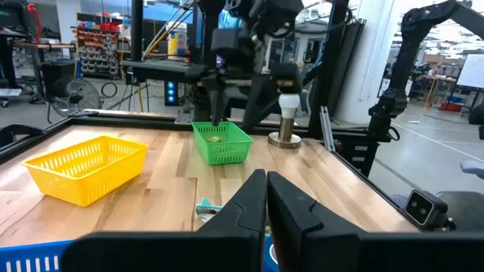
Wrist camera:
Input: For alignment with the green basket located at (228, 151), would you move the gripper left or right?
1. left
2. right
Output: 1.
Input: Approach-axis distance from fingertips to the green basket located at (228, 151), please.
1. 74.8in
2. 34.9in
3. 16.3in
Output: 3.
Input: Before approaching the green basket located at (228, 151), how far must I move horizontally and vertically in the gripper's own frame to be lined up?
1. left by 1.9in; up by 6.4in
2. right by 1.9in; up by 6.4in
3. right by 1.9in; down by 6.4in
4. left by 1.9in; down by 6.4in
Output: 4.
